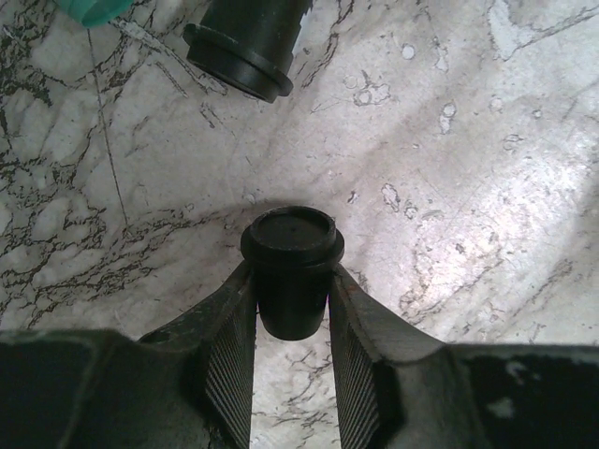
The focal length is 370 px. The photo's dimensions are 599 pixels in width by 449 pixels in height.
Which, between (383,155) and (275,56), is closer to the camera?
(275,56)

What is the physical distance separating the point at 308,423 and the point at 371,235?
10.2 centimetres

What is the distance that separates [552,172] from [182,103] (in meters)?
0.14

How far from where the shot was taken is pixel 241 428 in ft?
0.30

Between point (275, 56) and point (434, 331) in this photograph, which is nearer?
point (275, 56)

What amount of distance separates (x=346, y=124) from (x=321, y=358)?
0.340 feet

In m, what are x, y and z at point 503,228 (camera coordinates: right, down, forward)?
(0.079, 0.001, 0.142)

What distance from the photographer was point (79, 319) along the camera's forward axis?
17.3 centimetres

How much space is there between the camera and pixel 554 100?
126 mm

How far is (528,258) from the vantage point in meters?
0.14

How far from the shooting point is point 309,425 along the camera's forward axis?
18.0 cm

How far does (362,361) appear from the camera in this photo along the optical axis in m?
0.06

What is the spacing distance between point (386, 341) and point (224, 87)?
0.11 meters

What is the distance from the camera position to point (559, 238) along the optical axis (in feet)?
0.46

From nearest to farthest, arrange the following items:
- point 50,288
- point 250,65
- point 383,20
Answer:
point 250,65 → point 383,20 → point 50,288

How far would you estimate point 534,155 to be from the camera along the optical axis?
0.13 meters

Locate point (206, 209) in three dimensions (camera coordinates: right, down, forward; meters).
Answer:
(-0.038, -0.007, 0.150)
